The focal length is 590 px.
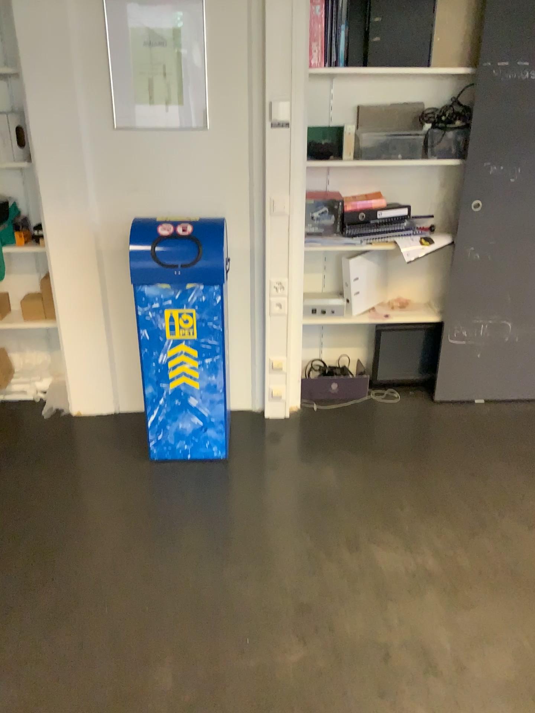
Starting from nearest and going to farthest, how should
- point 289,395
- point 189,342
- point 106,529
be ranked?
point 106,529, point 189,342, point 289,395

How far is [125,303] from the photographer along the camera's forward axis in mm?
2943

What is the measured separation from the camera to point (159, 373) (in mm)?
2551

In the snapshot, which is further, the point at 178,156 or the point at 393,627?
the point at 178,156

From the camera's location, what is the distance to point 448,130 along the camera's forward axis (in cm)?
285

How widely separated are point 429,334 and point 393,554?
1.45 meters

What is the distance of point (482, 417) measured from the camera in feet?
10.2

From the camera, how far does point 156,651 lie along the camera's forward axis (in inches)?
70.3

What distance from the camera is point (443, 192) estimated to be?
10.1 feet

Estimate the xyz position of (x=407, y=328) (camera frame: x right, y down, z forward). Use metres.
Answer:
(0.78, -0.11, 3.30)

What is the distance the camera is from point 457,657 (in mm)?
1769

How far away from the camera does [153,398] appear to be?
2.61 meters

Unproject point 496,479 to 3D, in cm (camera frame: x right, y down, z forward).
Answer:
(101, 57, 260)

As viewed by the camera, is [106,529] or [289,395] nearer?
[106,529]

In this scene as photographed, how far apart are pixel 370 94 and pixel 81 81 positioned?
4.48 ft

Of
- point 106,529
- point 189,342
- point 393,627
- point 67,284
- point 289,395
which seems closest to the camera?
point 393,627

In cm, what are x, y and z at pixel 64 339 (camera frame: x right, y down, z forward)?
(-101, -4, 296)

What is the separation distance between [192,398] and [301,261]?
1081mm

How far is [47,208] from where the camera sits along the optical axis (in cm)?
272

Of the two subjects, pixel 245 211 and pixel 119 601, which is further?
pixel 245 211

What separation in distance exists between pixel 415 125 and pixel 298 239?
2.80ft

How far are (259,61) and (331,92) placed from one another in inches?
21.1

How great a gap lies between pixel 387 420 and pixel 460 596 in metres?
1.20
